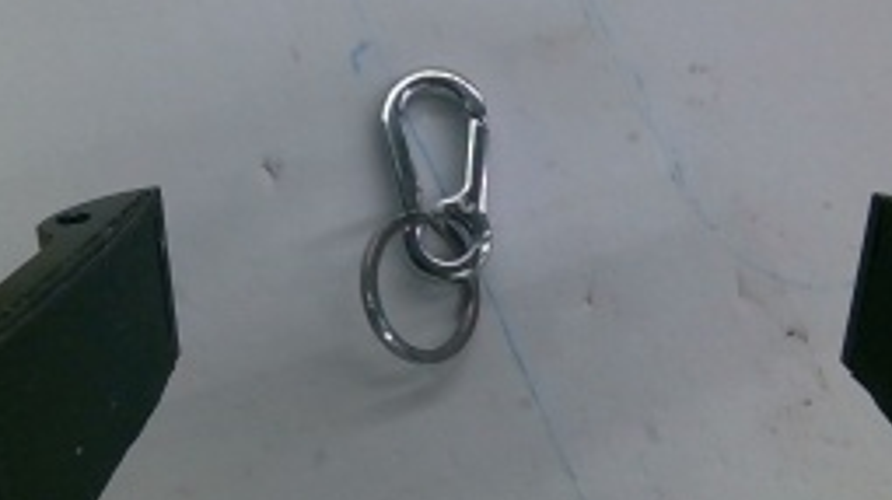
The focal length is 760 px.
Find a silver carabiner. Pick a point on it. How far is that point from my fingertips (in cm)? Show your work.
Where the fingertips would meet: at (499, 235), depth ≈ 11.4 cm
Silver carabiner: at (463, 222), depth ≈ 16.9 cm
Forward = object depth - fingertip depth = 16.9 - 11.4 = 5.5 cm
Right of the fingertips ≈ -0.3 cm
Down from the fingertips ≈ 0.1 cm
Straight-line distance = √(forward² + right² + down²) = √(5.5² + (-0.3)² + 0.1²) = 5.5 cm
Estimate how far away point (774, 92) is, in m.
0.192
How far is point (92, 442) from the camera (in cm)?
7.3
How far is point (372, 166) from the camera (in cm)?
17.2
